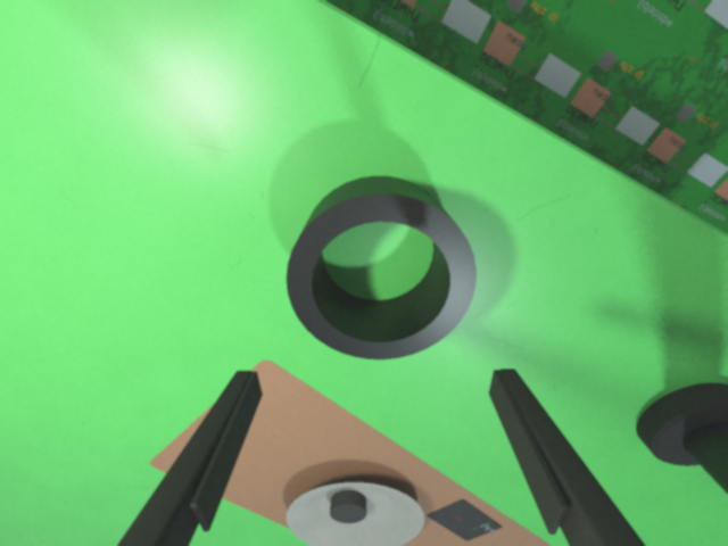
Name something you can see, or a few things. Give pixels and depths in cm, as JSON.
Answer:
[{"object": "plate", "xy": [378, 529], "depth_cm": 36.9}, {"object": "cap", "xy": [348, 506], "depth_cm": 32.6}, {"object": "card", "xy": [464, 520], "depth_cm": 37.2}]

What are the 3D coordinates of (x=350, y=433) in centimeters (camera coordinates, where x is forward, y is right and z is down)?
(29.9, -1.3, 15.7)

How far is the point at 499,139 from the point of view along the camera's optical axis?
17.8 centimetres

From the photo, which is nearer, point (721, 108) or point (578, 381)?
point (578, 381)

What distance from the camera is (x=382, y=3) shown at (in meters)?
0.73

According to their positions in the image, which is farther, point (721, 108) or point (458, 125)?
point (721, 108)

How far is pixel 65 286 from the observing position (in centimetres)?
22.4

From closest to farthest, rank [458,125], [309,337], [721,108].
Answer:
[458,125]
[309,337]
[721,108]

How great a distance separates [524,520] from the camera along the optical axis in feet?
1.23

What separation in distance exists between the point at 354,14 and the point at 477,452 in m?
0.92

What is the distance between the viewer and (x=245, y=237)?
0.21 m

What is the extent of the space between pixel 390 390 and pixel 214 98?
0.818 ft

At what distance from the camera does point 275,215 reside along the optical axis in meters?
0.20

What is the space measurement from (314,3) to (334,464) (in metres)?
0.38

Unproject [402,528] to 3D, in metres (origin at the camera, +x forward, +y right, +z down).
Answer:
(0.358, 0.044, 0.298)

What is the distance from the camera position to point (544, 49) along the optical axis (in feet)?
2.51

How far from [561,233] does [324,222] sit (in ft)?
0.52

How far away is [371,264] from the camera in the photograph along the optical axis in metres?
0.21
